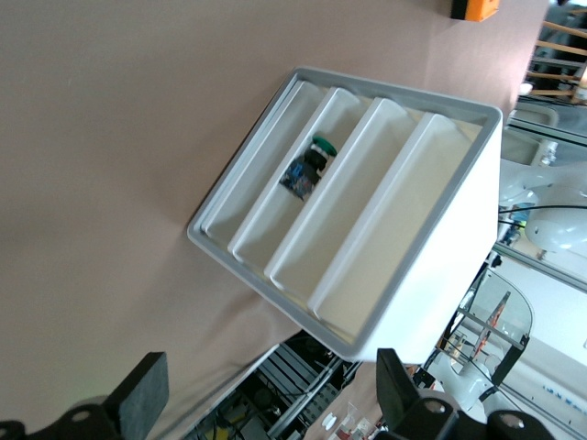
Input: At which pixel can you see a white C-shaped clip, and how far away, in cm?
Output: White C-shaped clip not visible
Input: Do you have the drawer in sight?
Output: Yep
